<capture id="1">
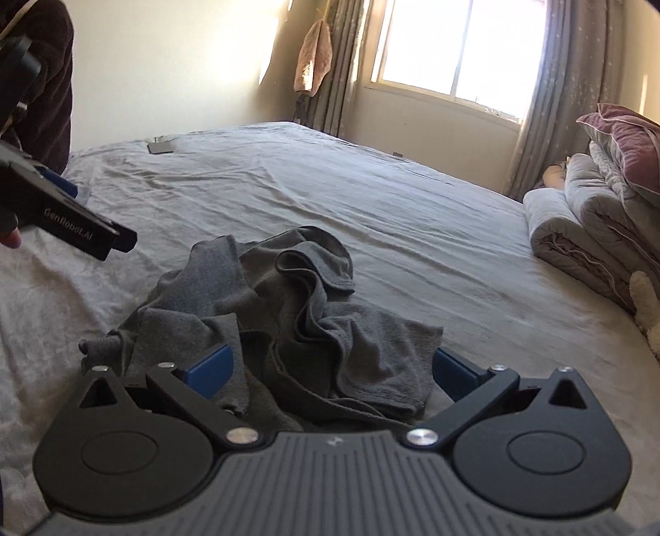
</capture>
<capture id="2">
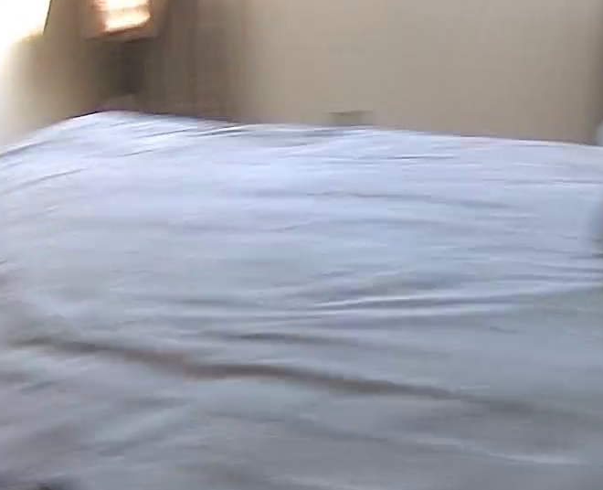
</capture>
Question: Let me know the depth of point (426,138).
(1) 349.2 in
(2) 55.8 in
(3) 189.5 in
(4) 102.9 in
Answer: (2)

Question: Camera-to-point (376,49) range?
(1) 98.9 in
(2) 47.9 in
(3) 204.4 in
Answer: (1)

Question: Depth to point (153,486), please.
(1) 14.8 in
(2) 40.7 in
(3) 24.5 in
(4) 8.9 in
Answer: (1)

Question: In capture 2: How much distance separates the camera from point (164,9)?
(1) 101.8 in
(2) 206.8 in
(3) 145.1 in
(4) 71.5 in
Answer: (1)

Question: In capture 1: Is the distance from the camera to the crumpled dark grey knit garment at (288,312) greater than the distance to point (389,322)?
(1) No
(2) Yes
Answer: (1)

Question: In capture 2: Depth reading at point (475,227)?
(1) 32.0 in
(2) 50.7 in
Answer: (1)

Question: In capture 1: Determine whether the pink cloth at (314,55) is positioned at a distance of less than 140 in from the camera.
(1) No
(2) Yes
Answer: (2)

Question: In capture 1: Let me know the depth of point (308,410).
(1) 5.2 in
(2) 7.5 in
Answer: (2)

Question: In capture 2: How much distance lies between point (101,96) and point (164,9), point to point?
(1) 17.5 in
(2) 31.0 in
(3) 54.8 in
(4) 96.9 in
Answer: (1)

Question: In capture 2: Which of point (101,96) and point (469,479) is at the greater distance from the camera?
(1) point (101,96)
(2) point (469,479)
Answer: (1)

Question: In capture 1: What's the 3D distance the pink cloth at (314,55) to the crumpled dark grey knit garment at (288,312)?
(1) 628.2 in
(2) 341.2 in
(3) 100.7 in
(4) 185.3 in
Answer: (3)

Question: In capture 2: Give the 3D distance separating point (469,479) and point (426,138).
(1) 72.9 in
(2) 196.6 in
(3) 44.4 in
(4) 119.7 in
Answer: (3)

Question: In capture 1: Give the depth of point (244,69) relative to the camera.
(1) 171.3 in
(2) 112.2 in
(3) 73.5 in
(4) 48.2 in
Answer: (3)

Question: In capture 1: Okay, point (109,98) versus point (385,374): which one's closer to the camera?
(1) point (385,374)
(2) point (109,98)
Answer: (1)

